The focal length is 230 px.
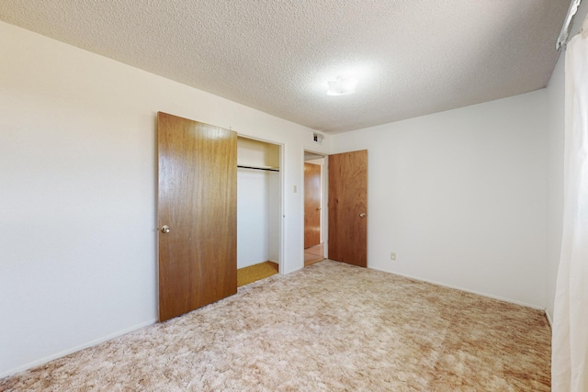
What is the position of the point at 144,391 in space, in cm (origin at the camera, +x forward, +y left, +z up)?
(143, 93, -122)

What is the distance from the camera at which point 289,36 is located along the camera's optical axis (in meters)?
1.64

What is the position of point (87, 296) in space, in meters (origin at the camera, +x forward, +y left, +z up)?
(1.85, 1.67, -0.81)

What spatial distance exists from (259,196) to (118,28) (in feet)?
9.06

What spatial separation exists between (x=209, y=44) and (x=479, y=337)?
327 centimetres

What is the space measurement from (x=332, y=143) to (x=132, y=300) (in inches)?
148

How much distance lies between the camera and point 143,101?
213 cm

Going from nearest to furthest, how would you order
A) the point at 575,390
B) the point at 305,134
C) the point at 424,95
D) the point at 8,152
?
the point at 575,390, the point at 8,152, the point at 424,95, the point at 305,134

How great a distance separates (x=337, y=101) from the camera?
9.11 ft

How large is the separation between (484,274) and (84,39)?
4549 mm

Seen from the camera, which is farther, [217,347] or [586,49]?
[217,347]

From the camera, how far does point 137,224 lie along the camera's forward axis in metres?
2.10

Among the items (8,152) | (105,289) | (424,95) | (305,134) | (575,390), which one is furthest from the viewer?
(305,134)

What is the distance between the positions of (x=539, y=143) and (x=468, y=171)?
0.67m

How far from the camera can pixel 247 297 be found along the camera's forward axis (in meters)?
2.71

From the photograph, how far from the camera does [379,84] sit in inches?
91.7

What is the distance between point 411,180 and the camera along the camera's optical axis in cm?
338

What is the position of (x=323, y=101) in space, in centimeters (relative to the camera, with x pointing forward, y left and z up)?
(277, -36, 115)

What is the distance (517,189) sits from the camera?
2.58 metres

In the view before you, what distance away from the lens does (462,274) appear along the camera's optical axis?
9.61 feet

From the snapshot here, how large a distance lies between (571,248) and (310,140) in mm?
3293

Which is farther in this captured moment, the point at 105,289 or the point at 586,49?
the point at 105,289

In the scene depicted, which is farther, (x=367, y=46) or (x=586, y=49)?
(x=367, y=46)
